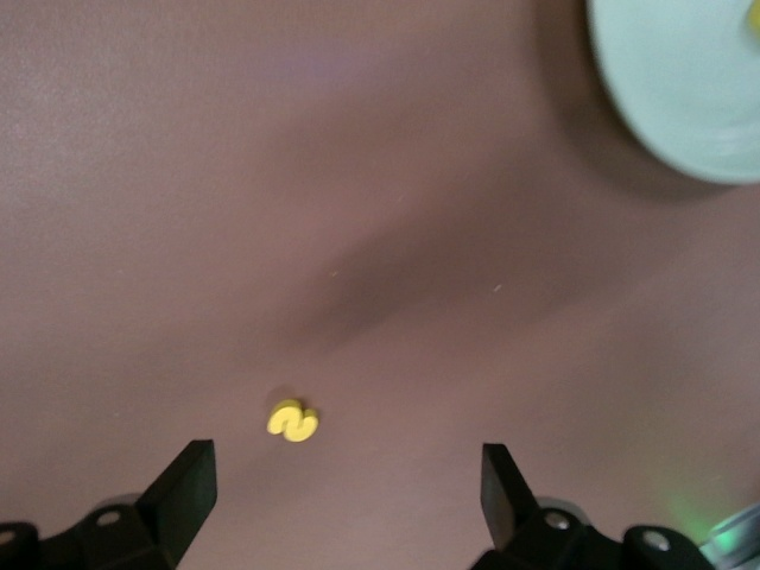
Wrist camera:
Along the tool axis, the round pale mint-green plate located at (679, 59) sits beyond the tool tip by 3 in.
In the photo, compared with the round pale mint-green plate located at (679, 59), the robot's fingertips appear lower.
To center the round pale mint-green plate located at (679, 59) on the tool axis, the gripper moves 6 in to the right and 6 in up.
